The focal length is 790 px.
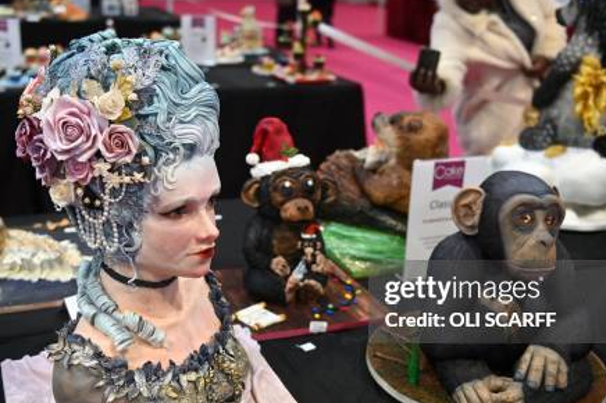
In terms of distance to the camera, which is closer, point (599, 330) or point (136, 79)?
point (136, 79)

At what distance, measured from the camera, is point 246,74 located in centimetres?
406

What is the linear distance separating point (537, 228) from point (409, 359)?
392 mm

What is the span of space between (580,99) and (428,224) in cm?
70

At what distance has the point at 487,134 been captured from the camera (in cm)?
303

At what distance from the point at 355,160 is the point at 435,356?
1.24 meters

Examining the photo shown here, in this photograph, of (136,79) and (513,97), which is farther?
(513,97)

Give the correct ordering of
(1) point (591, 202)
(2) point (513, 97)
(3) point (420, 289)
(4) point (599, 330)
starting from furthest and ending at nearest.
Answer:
(2) point (513, 97) > (1) point (591, 202) > (4) point (599, 330) > (3) point (420, 289)

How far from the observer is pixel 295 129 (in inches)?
150

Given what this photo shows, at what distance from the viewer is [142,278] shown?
52.1 inches

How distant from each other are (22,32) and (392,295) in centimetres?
419

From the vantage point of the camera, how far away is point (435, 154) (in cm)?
251

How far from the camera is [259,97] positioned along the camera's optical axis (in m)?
3.67

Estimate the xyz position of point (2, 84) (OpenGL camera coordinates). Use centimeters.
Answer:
(-130, 51, -343)

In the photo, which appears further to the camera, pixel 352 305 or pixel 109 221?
pixel 352 305

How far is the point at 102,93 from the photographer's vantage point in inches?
46.3

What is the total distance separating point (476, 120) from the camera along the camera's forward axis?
10.0ft

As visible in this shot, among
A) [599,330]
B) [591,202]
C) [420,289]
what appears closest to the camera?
[420,289]

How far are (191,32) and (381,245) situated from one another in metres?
2.25

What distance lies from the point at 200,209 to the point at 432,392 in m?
0.58

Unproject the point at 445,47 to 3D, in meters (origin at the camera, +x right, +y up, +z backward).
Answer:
(0.52, 0.57, -2.94)

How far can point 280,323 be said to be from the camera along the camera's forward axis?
5.95 feet

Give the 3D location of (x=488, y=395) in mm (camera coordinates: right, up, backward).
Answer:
(328, -343, -1406)
